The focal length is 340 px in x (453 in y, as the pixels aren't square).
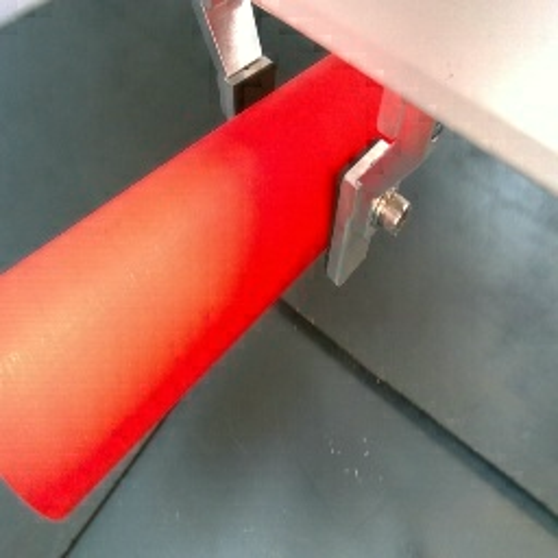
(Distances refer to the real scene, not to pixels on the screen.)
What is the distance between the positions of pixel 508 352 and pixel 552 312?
30mm

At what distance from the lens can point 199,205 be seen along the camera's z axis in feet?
0.347

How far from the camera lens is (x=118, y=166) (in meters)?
0.235

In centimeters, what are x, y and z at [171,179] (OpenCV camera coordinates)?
(-3.2, -2.4, 10.9)

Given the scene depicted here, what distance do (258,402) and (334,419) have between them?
0.058m

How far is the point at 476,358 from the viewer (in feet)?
0.753

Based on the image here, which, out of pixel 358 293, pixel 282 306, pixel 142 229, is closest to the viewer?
pixel 142 229

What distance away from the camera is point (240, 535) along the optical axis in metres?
0.223

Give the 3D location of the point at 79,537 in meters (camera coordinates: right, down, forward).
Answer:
(-0.128, 0.128, 0.224)

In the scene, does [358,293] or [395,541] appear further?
[358,293]

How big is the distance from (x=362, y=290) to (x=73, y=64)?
232 millimetres

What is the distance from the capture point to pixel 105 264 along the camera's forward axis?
93mm

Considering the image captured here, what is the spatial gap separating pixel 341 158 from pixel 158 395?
91 millimetres

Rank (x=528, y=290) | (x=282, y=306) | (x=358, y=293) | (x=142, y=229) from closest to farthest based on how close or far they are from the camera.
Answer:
1. (x=142, y=229)
2. (x=528, y=290)
3. (x=358, y=293)
4. (x=282, y=306)

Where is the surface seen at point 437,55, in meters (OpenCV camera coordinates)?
(0.030, -0.031, 0.062)

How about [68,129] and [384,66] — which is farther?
[68,129]

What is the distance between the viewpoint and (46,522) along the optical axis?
211mm

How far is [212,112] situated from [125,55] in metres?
0.069

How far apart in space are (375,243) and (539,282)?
0.103 meters

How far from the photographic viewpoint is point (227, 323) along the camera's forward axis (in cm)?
11.2

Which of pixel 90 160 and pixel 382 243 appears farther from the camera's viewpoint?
pixel 382 243

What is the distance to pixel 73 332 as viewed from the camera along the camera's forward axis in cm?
8.7

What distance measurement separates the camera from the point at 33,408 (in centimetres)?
8.2
